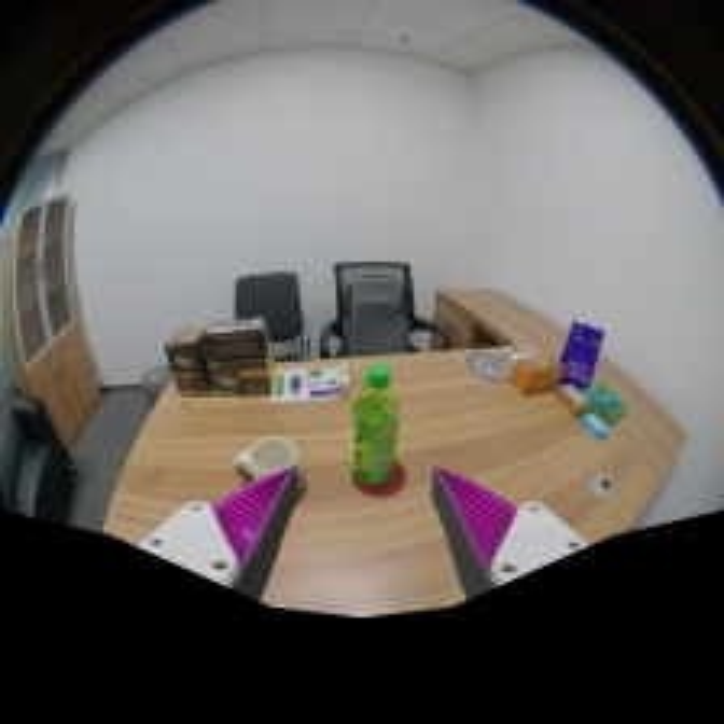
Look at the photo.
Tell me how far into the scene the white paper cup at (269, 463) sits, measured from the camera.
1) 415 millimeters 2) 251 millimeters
1
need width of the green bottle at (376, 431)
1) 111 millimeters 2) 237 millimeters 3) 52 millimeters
3
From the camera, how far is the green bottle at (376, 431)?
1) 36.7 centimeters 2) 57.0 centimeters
1
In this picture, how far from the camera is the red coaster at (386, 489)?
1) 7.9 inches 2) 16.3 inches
2
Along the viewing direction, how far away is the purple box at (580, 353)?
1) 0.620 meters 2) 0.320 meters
1
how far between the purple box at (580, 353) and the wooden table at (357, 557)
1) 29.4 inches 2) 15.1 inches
1
